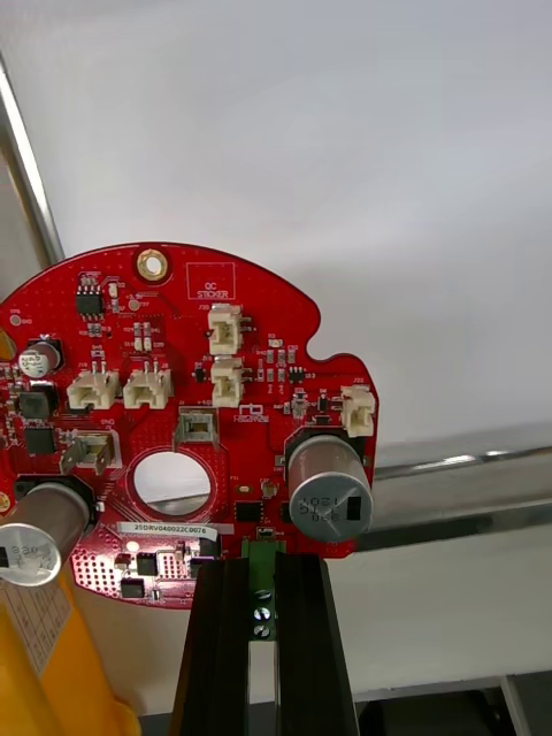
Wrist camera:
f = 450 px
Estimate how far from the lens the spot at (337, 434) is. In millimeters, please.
Close to 103 mm.
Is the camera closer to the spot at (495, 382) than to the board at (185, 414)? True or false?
false
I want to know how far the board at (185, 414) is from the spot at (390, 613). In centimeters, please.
About 20.4 cm.
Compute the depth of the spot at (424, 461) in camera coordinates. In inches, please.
Roughly 8.1 in from the viewpoint.
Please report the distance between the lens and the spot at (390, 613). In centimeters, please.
It's roughly 24.0 cm from the lens.
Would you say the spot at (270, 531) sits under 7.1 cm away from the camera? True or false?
false
